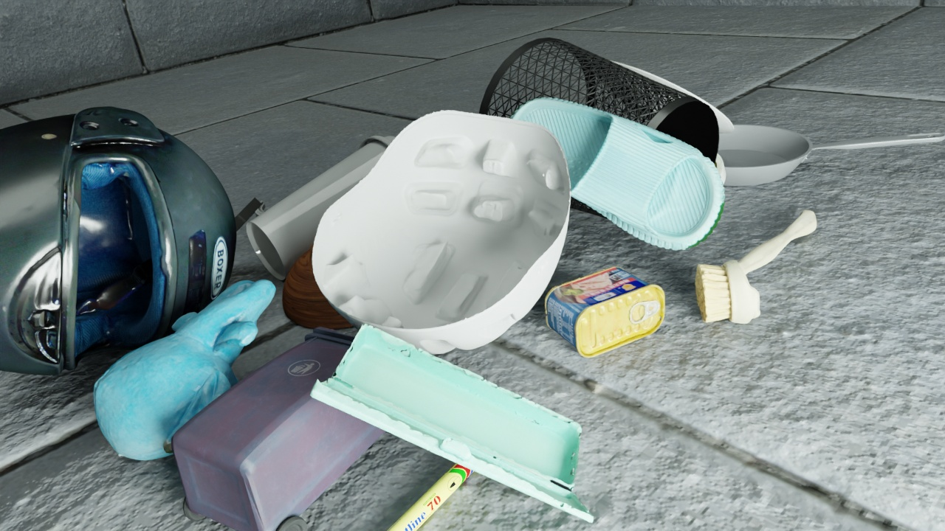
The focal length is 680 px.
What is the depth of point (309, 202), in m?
0.808
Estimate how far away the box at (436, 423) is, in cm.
46.2
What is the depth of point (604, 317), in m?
0.619
